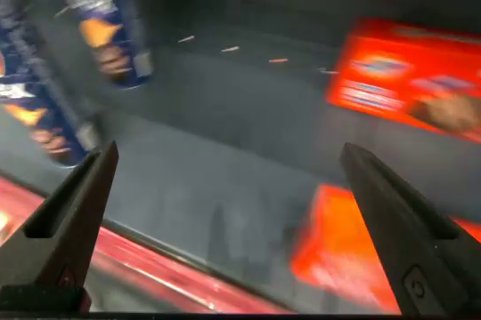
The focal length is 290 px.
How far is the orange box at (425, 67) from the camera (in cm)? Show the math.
Physical size ~ 10.1 cm
Edge pixels: (411, 124), (435, 30)
Size in the image = sqrt((435 - 411)**2 + (124 - 30)**2) = 97 px
Depth = focal length * physical size / size in the image = 290 * 10.1 / 97 = 30.2 cm
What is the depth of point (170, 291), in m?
0.28
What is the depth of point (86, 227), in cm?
9.3
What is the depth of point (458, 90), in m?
0.30
